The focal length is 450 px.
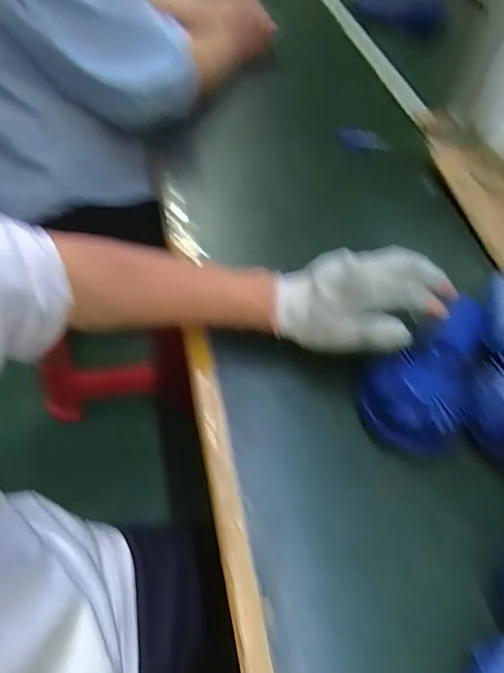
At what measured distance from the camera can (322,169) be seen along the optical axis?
2.713 feet

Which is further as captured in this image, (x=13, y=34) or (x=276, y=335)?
(x=13, y=34)

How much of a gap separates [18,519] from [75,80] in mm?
559

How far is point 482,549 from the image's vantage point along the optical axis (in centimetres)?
32.1

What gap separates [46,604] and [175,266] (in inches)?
11.47

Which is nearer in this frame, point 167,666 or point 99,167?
point 167,666

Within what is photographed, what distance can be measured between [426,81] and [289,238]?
570 mm

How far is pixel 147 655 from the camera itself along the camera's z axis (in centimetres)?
46.0

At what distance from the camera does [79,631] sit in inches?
12.77

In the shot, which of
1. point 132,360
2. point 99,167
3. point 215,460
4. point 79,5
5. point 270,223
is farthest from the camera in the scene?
point 132,360

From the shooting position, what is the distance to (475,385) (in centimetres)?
36.6

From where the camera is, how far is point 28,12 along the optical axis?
1.922 feet

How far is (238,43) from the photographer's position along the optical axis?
0.79 m

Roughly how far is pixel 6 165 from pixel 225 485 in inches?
25.05

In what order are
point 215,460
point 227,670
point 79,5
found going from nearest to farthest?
1. point 215,460
2. point 227,670
3. point 79,5

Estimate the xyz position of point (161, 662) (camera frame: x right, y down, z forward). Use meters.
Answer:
(-0.099, 0.355, 0.455)

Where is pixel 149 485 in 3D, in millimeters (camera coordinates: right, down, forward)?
(-208, 304, 886)

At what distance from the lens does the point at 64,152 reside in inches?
28.24

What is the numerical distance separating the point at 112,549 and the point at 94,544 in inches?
0.71

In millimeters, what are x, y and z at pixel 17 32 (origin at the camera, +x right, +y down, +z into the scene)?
(-287, -369, 605)

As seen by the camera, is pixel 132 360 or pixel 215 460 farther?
pixel 132 360

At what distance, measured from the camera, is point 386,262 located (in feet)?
1.29

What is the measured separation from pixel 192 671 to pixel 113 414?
2.134 ft
